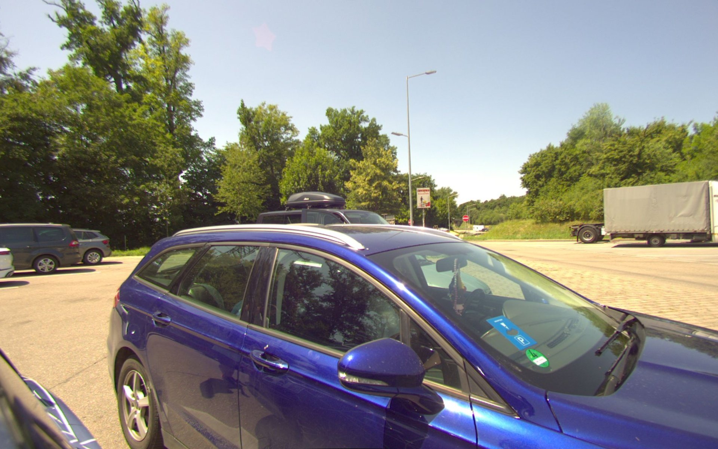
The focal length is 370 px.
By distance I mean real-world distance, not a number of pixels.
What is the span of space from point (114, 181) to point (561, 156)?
153ft

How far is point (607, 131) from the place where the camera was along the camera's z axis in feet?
137

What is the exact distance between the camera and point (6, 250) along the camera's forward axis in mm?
10228

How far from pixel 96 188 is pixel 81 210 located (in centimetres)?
238

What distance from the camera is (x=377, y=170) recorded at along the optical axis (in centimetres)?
2397

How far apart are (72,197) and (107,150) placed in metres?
4.12

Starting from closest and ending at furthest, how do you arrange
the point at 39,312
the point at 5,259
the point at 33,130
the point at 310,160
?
the point at 39,312 → the point at 5,259 → the point at 33,130 → the point at 310,160

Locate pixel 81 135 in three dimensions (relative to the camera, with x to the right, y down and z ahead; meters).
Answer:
(-18.51, -5.79, 25.39)

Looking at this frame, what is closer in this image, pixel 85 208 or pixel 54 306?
pixel 54 306

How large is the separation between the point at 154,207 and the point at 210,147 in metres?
15.1

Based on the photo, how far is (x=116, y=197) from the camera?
24589 mm

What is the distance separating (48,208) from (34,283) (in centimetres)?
1744

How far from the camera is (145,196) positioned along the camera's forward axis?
29.0 metres

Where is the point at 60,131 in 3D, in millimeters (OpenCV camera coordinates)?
(-19532, -5910, 24838)

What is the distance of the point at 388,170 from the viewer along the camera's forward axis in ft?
80.0

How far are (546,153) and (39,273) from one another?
166 ft

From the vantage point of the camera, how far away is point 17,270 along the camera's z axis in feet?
40.0

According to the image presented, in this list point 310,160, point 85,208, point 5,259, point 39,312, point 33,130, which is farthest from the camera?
point 310,160

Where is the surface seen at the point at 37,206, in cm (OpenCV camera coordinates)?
(-1840, -95, 2173)

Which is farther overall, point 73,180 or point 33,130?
point 73,180

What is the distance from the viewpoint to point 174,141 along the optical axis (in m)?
38.7

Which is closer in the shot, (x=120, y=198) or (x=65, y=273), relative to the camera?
(x=65, y=273)

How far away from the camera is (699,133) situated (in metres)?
37.0
